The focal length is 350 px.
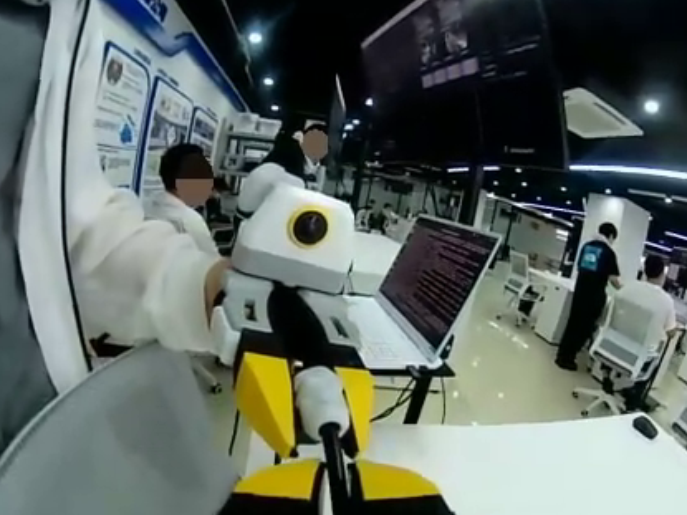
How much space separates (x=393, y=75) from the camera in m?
0.72

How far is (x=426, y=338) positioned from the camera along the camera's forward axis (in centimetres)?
60.7

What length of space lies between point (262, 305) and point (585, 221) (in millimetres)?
6131

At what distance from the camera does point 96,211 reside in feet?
0.94

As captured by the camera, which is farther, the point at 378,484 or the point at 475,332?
the point at 475,332

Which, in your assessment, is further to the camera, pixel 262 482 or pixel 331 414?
pixel 331 414

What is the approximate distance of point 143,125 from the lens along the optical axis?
2.01m

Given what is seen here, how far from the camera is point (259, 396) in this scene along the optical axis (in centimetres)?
13.3

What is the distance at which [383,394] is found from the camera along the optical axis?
1.97m

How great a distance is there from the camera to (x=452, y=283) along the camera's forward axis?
0.61 meters

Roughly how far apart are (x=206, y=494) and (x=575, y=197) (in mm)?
6206

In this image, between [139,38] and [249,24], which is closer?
[139,38]

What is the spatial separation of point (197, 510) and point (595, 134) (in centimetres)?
396.6

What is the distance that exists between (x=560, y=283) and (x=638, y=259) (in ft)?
8.60

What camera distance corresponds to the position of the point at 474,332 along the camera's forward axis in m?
3.57

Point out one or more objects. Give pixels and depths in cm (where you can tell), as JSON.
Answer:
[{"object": "gland", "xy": [318, 401], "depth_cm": 12.9}, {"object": "cable", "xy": [335, 461]}]

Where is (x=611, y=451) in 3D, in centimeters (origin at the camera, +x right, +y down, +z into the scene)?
(65.2, 43.2, 55.3)

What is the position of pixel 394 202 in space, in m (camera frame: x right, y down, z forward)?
(0.730, -0.794, 4.955)
